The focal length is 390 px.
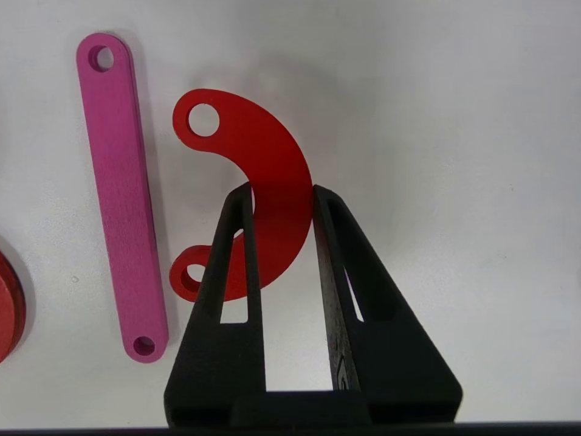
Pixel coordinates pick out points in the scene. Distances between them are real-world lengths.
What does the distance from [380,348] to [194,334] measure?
35mm

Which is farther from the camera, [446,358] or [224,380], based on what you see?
[446,358]

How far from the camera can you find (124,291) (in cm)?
15.4

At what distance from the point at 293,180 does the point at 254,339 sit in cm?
6.4

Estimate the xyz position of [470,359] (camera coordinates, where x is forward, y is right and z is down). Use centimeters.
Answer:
(17.5, 7.6, 6.1)

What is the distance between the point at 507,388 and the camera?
0.587 feet

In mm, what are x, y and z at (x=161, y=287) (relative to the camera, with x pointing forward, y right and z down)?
(157, -53, 29)

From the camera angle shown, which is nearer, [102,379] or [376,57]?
[376,57]

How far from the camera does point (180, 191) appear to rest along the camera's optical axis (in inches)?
5.96

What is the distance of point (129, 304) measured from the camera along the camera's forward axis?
0.15 m

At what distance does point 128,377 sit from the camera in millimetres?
170

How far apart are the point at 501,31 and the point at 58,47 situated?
0.525ft

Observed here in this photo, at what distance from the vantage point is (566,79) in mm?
149

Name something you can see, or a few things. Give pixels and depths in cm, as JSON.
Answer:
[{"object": "pink strip", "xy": [122, 199], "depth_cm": 14.6}]

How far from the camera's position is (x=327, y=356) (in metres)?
0.17

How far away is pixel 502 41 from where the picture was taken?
0.14 m

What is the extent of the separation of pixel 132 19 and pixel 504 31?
133 millimetres
